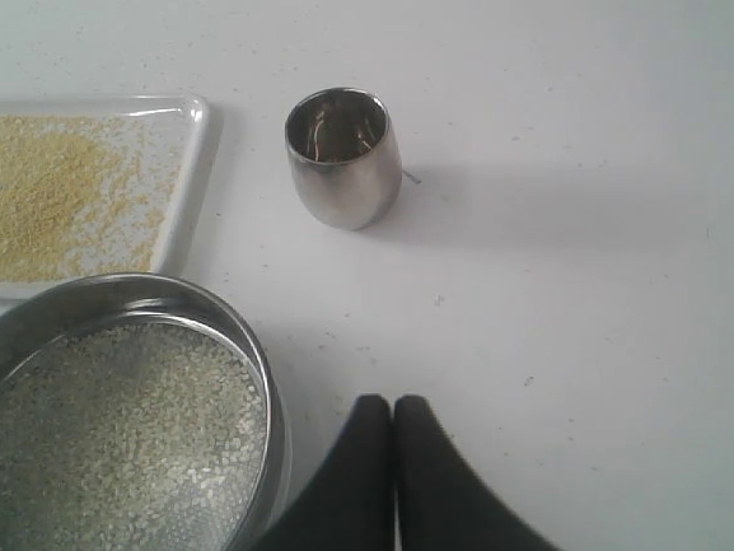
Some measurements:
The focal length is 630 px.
Input: A bar sliding in from the left side of the image would reach which one last, the sieve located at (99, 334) or the cup?
Output: The cup
Input: Pick the item nearer the photo's right edge: the sieve or the cup?
Output: The cup
